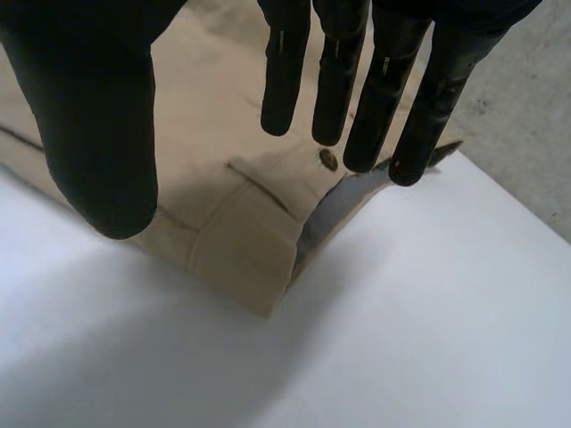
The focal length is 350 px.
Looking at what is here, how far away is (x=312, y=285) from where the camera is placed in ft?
0.868

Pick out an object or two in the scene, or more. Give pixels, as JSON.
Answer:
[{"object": "shorts", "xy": [223, 223]}, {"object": "button", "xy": [328, 160]}]

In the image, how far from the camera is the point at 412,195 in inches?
15.63

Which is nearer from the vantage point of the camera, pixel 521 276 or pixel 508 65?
pixel 521 276

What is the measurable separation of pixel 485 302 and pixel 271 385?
24.0 centimetres

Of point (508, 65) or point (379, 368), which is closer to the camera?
point (379, 368)

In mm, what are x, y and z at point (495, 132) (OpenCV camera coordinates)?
(330, -122, 539)

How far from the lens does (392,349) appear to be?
259 millimetres

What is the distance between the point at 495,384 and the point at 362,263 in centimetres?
14.2

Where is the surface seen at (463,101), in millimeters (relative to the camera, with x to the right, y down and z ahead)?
(289, -176, 557)

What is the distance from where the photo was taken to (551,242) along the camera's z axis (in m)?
0.482

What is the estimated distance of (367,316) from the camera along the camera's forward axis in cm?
26.8

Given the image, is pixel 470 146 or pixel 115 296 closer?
pixel 115 296

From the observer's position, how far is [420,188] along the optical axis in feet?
1.367

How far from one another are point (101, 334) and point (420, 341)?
226 millimetres

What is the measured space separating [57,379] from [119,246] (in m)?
0.080

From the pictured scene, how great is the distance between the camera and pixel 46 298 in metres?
0.191

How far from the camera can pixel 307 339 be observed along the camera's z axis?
9.30 inches
